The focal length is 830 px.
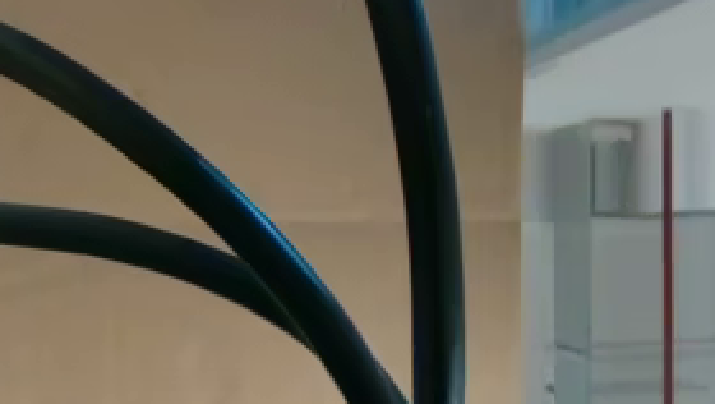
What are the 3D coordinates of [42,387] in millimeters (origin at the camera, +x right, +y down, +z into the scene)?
(-311, 184, 839)

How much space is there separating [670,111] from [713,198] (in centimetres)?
37.2

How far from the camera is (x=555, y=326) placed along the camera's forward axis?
363.2cm

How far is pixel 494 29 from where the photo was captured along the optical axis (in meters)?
0.936

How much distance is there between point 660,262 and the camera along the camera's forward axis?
3.360 meters

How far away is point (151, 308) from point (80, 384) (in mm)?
102

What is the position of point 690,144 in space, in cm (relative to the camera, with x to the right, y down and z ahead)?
(130.5, -22.5, 316.5)

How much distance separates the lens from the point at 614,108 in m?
3.171

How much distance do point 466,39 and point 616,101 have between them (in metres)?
2.225

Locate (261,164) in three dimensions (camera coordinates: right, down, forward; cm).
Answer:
(-9.8, -3.8, 88.3)

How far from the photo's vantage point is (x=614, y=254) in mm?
3377

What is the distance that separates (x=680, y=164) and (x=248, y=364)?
2.761m

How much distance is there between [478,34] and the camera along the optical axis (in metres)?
0.931

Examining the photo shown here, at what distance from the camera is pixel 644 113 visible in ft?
10.658

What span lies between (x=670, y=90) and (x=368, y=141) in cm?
204.4

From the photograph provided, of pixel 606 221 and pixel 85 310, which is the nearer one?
pixel 85 310

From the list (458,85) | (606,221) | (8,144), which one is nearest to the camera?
(8,144)

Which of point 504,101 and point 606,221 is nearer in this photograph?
point 504,101

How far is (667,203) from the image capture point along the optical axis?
3319 mm

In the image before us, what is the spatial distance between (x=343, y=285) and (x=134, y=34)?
1.097ft

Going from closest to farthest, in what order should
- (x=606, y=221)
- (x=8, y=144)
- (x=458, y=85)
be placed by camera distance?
1. (x=8, y=144)
2. (x=458, y=85)
3. (x=606, y=221)

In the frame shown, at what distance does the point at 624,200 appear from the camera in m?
3.500

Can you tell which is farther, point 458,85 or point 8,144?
point 458,85
